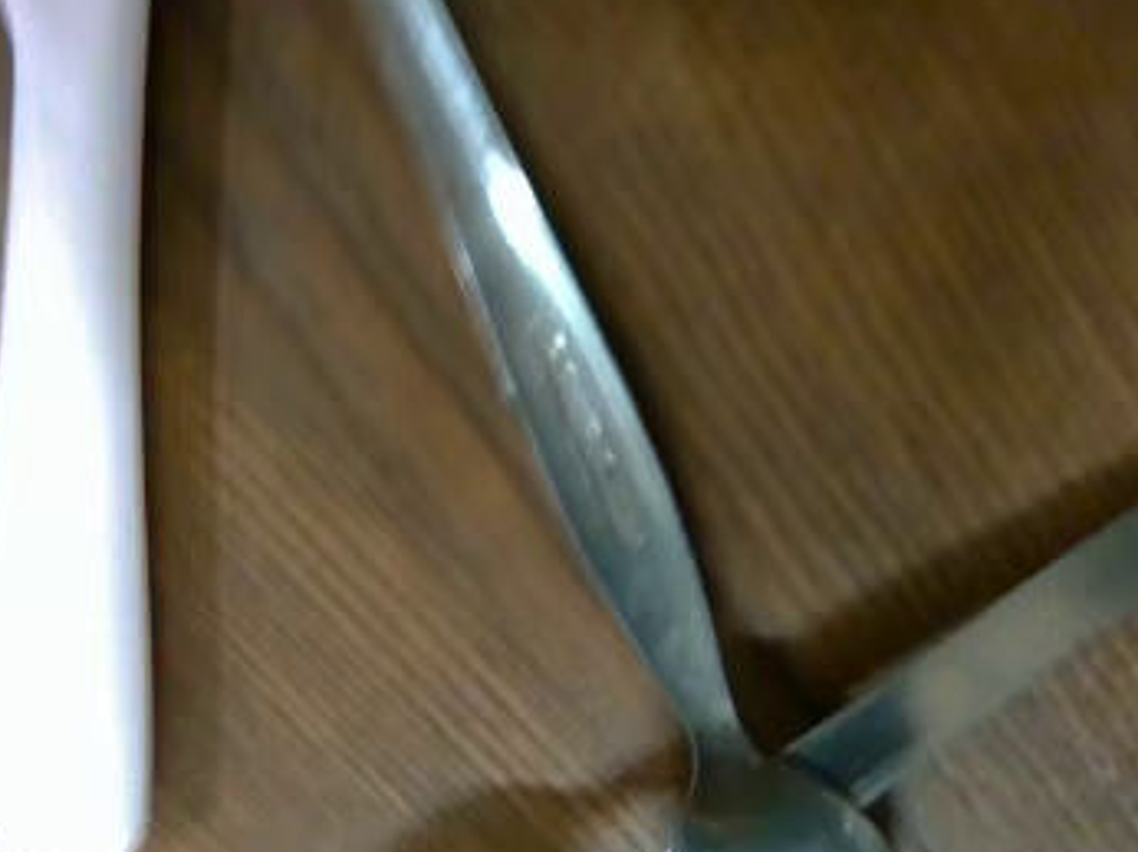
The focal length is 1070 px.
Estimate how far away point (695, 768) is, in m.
0.122
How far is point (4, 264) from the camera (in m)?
0.111
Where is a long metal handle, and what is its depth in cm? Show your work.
Position in the image: (564, 389)
Endpoints: (504, 385), (603, 339)
Span in pixels = √((603 − 504)² + (385 − 339)²) = 109 px
Physical span ≈ 1.1 cm
Distance from the camera = focal length × physical span / span in pixels = 1070 × 1.1 / 109 = 10.8 cm
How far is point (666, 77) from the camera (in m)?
0.102
